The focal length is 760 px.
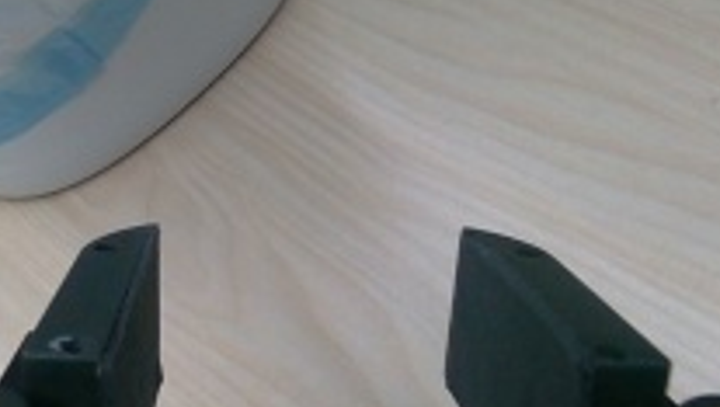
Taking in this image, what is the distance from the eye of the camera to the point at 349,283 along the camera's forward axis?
0.231 meters

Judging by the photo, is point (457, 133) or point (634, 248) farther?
point (457, 133)

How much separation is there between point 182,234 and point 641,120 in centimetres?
15.1

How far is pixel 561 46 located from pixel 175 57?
13.4cm

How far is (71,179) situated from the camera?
255mm

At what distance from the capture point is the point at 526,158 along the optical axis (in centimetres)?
25.3

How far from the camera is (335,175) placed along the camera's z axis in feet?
0.838

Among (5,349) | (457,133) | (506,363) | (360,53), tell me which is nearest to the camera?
(506,363)

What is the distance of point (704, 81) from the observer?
0.871ft

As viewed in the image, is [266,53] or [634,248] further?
[266,53]

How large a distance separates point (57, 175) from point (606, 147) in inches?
7.10

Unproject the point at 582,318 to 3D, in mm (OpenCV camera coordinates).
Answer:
(22, 12, 82)

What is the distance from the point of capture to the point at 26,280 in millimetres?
241

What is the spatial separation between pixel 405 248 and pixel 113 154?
107 mm

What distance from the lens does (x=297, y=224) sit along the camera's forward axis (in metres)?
0.245

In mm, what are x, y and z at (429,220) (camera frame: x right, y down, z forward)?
(20, 6, 242)

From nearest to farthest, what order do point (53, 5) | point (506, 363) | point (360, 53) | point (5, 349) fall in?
point (506, 363) < point (53, 5) < point (5, 349) < point (360, 53)

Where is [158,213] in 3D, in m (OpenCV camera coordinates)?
(-0.069, 0.004, 0.252)

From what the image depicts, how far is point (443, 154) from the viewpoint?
0.843 feet

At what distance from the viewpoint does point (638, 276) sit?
22.7 centimetres

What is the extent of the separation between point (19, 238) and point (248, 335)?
95 mm

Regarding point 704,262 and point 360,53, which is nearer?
point 704,262

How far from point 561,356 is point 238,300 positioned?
0.535ft
